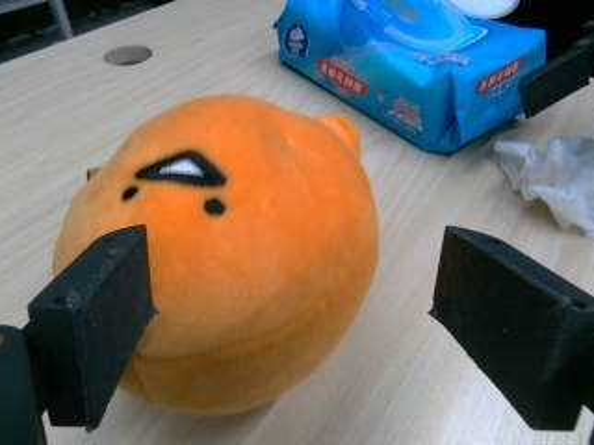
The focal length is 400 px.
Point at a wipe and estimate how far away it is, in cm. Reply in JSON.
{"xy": [578, 177], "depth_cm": 23.6}
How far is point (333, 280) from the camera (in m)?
0.130
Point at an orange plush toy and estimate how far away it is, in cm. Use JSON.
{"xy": [236, 177], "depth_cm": 12.2}
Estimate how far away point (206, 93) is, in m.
0.361
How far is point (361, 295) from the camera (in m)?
0.147
